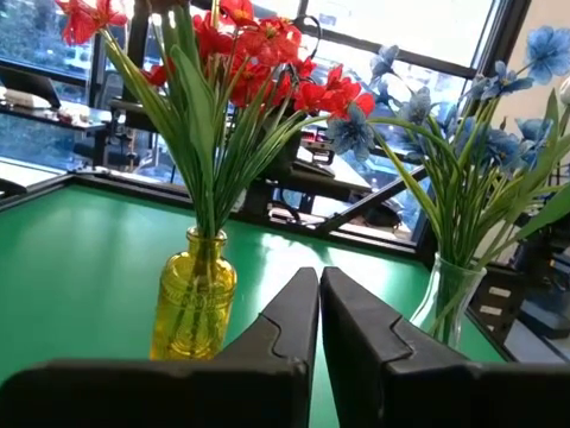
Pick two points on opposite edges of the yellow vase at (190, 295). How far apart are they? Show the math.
Actual span ≈ 6.6 cm
Edge pixels: (158, 291), (232, 301)
Span in pixels = √((232 − 158)² + (301 − 291)²) = 75 px
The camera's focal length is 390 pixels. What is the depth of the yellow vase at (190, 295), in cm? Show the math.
Depth = focal length × actual span / span in pixels = 390 × 6.6 / 75 = 34.3 cm
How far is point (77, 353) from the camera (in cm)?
35.3
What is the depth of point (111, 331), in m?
0.392
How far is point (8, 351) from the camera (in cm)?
33.5
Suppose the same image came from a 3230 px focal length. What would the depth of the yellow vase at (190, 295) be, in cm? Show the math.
Depth = focal length × actual span / span in pixels = 3230 × 6.6 / 75 = 284.2 cm
